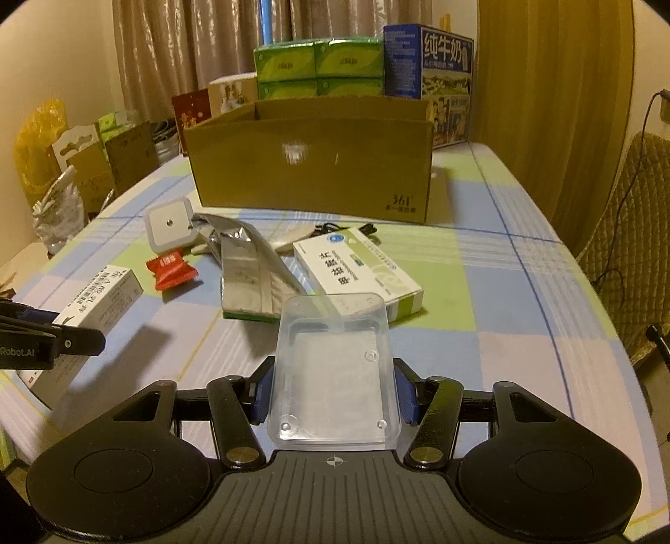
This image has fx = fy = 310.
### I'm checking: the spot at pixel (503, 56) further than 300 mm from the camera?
Yes

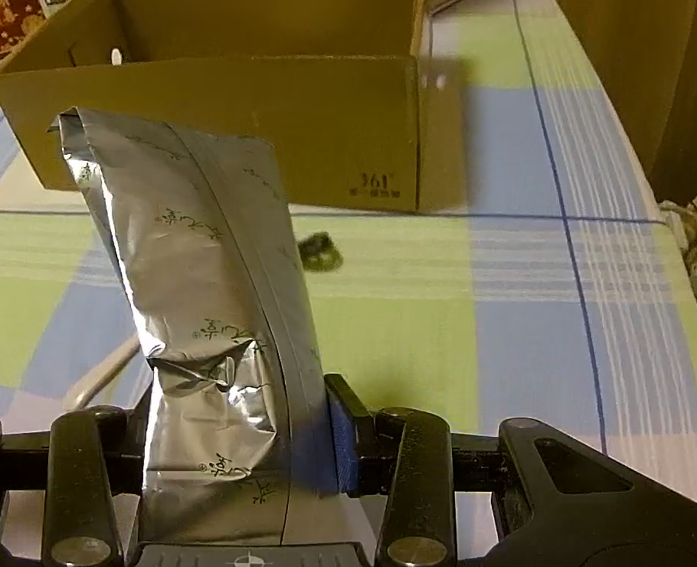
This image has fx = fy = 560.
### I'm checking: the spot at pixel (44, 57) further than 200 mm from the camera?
Yes

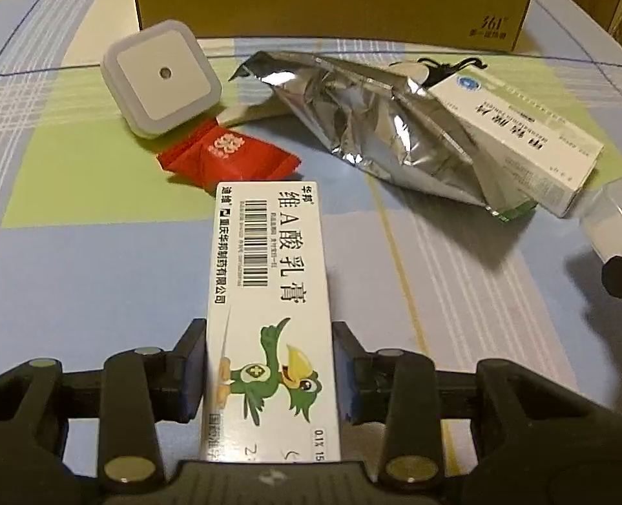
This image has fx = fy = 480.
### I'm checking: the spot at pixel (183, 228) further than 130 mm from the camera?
Yes

